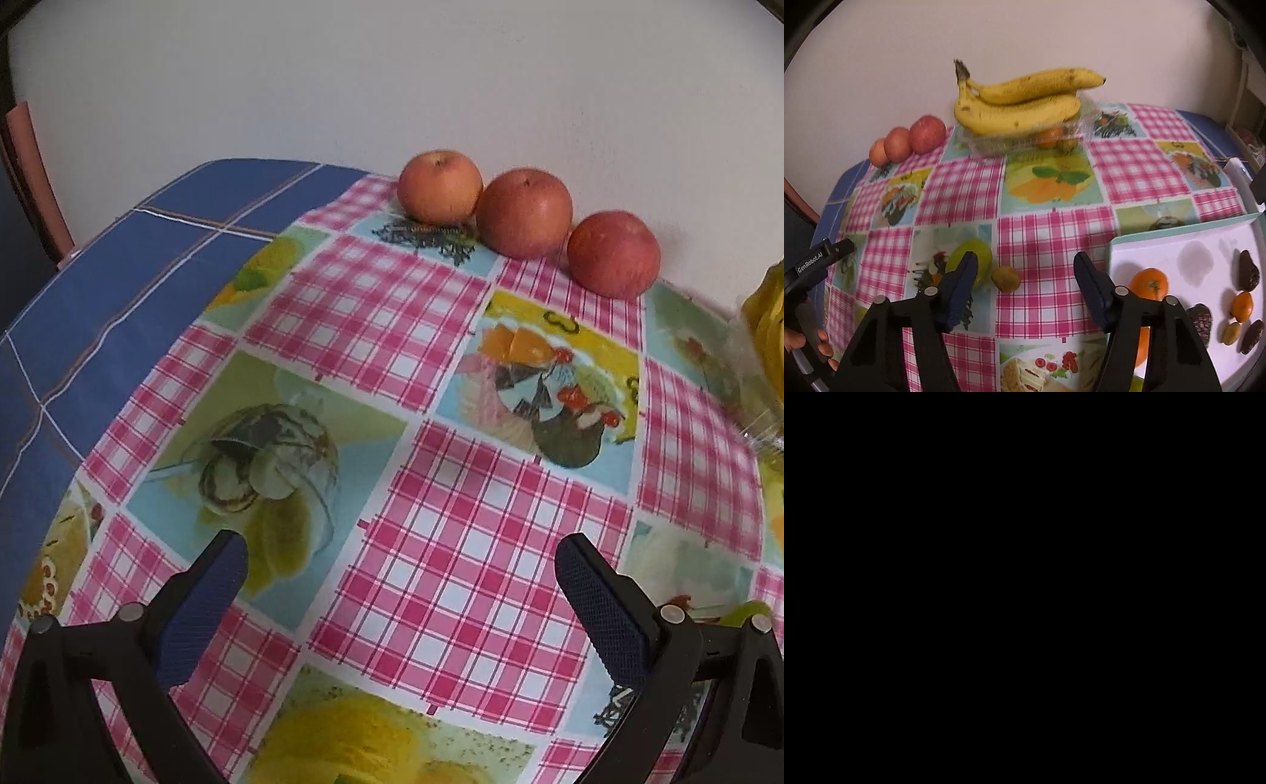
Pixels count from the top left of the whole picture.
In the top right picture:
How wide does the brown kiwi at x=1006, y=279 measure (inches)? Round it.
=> approx. 1 inch
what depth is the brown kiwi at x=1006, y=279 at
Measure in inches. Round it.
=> approx. 6 inches
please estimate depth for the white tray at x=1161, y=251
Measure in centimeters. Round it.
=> approx. 14 centimeters
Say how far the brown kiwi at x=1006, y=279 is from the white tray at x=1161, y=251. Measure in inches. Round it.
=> approx. 6 inches
